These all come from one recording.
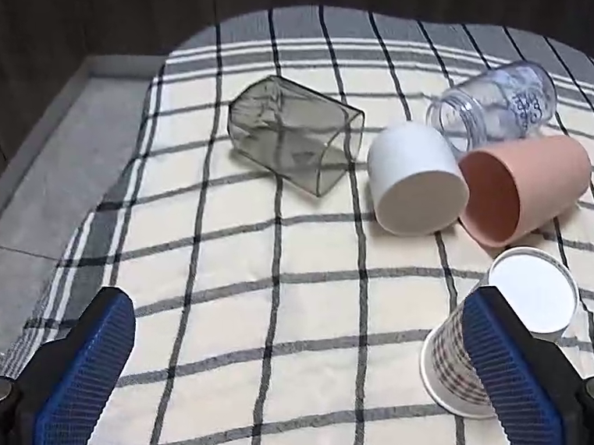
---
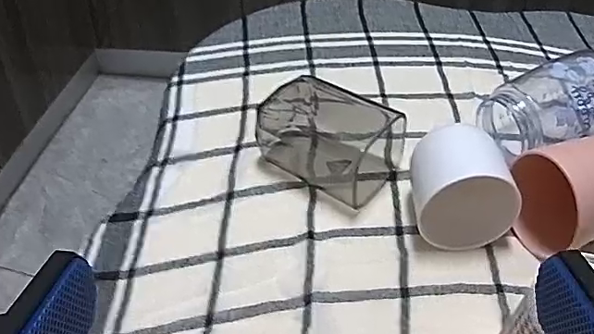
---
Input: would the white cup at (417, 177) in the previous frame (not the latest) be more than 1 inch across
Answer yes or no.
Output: yes
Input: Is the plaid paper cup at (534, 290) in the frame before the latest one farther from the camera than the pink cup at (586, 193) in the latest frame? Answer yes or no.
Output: no
